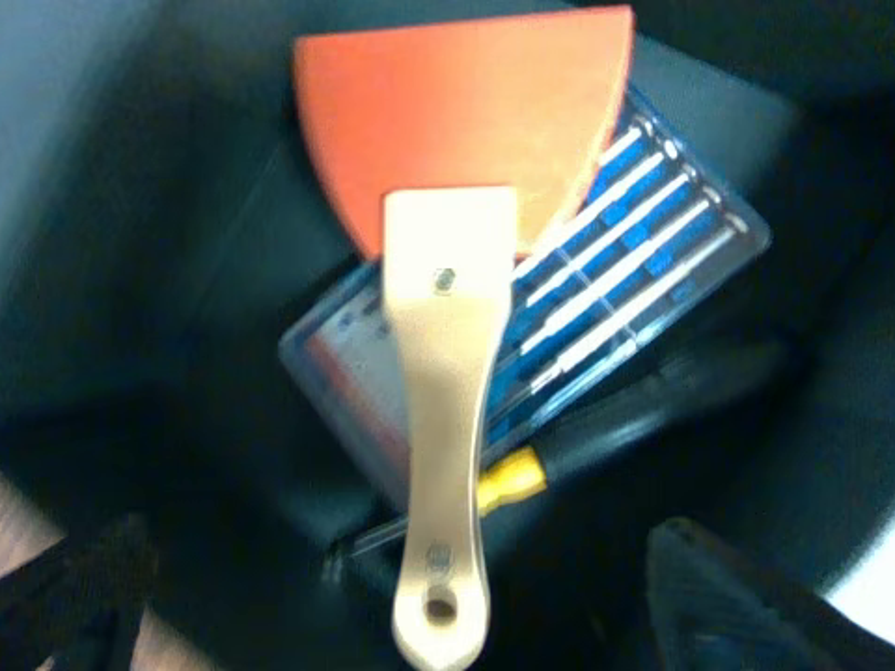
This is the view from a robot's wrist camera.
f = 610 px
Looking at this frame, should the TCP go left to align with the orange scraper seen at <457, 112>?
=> no
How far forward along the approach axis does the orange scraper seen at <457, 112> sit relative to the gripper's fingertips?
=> 0.112 meters.
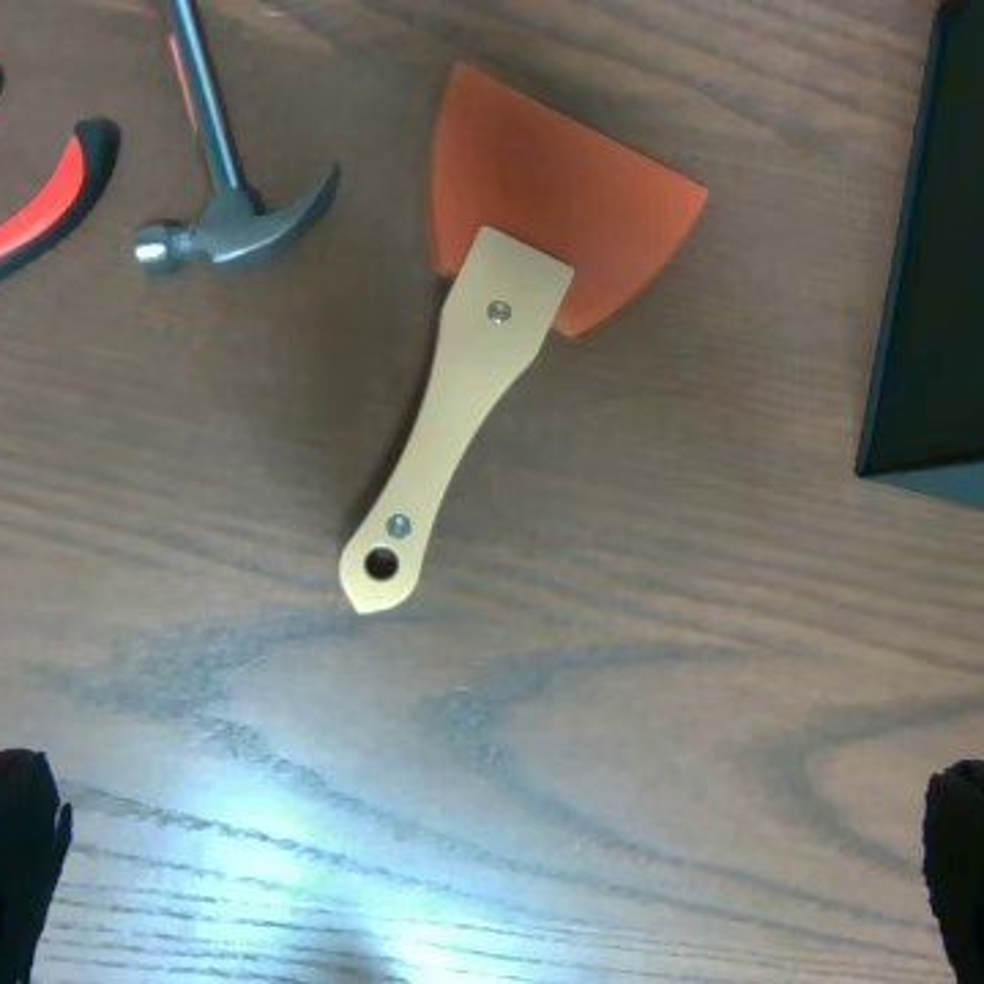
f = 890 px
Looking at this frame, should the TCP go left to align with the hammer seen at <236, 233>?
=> yes
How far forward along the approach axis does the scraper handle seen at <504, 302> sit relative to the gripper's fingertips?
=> 0.211 meters.
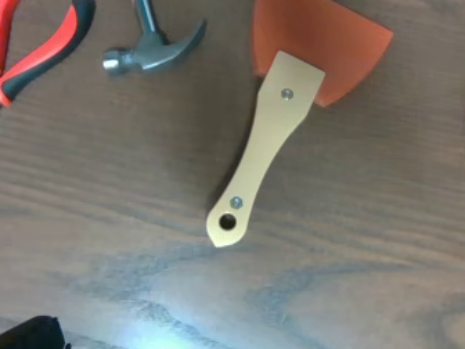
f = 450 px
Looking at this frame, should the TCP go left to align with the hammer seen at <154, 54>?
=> yes
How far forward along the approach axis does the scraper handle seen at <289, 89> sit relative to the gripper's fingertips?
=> 0.211 meters.
